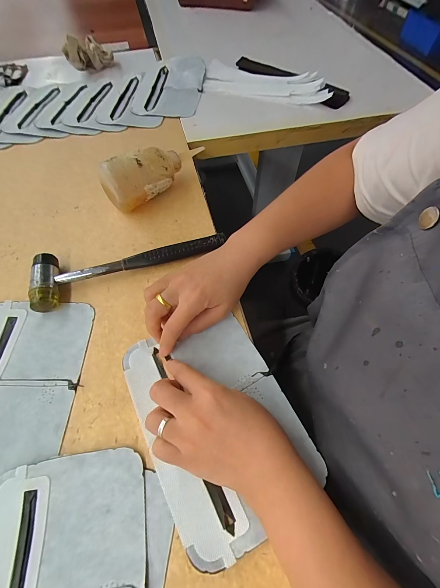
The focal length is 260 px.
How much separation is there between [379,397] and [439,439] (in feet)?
0.119

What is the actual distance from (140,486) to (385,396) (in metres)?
0.205

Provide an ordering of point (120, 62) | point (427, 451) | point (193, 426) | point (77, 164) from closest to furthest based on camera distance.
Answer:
point (427, 451) → point (193, 426) → point (77, 164) → point (120, 62)

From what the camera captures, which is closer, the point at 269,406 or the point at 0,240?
the point at 269,406

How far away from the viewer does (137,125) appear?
49.4 centimetres

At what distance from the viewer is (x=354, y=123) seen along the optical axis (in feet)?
1.651

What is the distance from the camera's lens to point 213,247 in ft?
1.099

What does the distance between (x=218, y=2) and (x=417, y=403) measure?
1.095 metres

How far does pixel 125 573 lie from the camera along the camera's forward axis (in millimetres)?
194

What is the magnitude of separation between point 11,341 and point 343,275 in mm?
350

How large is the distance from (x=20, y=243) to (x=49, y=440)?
10.27 inches

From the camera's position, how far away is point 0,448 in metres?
0.237

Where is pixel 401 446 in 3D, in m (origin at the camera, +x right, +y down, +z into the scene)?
(0.103, 0.086, 0.149)

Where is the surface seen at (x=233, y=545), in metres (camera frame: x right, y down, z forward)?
(0.010, 0.189, 0.198)

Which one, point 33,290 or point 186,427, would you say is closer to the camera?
point 186,427

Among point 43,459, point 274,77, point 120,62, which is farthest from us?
point 120,62

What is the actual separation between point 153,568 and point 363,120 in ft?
2.286

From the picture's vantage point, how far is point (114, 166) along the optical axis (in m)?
0.337

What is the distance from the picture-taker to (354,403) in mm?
185

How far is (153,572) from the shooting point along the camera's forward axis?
0.197 metres

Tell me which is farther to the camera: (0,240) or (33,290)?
(0,240)

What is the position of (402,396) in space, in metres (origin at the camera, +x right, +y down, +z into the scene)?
(0.109, 0.061, 0.158)

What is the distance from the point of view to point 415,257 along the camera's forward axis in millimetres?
177
